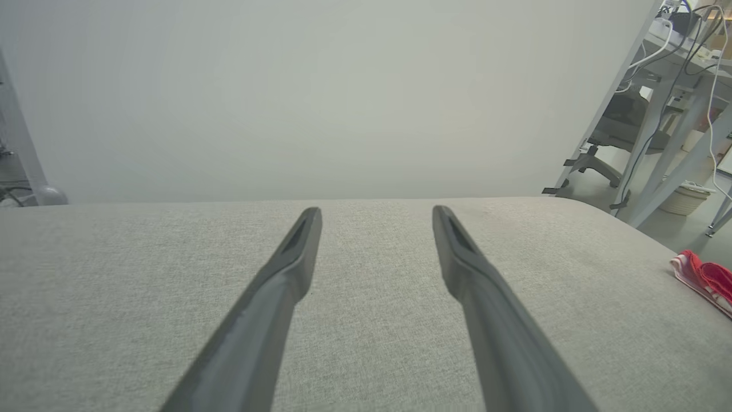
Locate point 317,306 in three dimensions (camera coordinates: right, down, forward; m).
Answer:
(-0.036, 0.084, 0.212)

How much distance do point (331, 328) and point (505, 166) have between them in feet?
1.91

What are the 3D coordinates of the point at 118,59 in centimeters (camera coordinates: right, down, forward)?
(-31.3, -17.4, 33.8)

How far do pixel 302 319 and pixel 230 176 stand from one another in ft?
1.13

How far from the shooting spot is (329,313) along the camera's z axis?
0.21 metres

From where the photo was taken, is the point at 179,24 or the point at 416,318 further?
the point at 179,24

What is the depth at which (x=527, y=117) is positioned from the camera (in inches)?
22.90

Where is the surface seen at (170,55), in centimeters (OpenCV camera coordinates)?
(-25.4, -18.4, 35.6)

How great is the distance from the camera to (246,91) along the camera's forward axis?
406mm

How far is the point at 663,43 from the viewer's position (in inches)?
27.81

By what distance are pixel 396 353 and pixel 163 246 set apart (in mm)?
214

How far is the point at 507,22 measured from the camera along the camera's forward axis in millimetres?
467

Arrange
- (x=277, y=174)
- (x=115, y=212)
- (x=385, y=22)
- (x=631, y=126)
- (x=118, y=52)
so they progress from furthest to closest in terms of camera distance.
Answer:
(x=631, y=126)
(x=277, y=174)
(x=385, y=22)
(x=118, y=52)
(x=115, y=212)

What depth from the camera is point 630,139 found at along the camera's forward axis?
1321mm

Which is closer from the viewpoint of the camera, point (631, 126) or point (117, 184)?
point (117, 184)

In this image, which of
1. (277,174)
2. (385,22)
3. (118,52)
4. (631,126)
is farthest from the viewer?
(631,126)

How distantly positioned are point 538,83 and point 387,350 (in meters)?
0.59

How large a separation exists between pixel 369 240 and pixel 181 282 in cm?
17.0

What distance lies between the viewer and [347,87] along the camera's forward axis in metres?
0.45

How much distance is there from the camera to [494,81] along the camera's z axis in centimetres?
52.1

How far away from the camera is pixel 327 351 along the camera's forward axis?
183 mm

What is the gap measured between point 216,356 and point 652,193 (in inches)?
55.87

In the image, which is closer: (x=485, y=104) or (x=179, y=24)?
(x=179, y=24)
